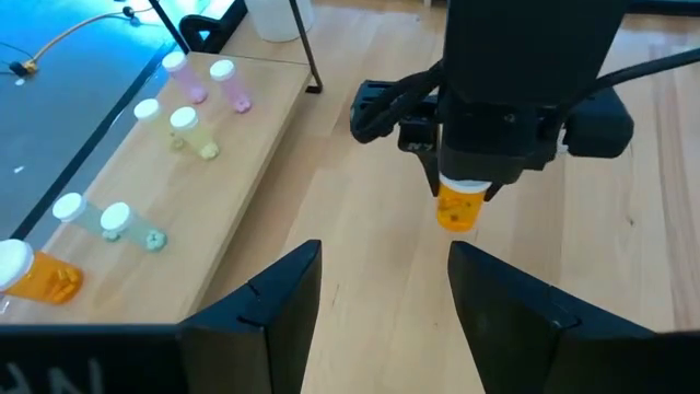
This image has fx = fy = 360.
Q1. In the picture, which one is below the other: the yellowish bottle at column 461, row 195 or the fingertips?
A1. The fingertips appear below the yellowish bottle at column 461, row 195 in the picture.

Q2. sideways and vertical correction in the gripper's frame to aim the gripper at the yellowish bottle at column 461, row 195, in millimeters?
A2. Move the gripper 76 mm to the right and 38 mm down.

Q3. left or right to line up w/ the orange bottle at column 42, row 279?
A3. Left, judging by the image.

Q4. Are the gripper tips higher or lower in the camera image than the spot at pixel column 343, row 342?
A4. In the camera image, the gripper tips appear higher than the spot at pixel column 343, row 342.

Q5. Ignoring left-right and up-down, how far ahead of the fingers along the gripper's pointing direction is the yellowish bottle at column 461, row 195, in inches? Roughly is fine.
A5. Roughly 7 in.

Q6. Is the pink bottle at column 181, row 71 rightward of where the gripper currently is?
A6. No

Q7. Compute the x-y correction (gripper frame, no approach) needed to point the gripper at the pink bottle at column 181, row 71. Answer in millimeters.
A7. The in-plane displacement from the gripper axis to the pink bottle at column 181, row 71 amounts to 213 mm to the left and 57 mm up.

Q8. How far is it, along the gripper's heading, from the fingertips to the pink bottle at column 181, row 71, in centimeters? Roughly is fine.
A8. 34 cm along the approach axis.

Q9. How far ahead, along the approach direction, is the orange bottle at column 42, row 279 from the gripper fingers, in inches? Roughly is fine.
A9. About 7 in, forward only.

